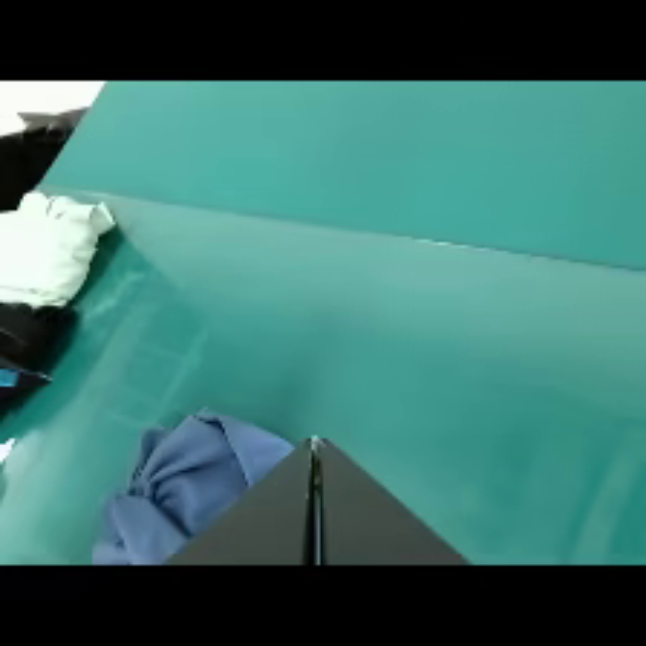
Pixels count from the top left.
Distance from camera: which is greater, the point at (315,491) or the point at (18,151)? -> the point at (18,151)
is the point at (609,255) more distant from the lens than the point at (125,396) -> no
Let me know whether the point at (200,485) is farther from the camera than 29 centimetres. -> yes
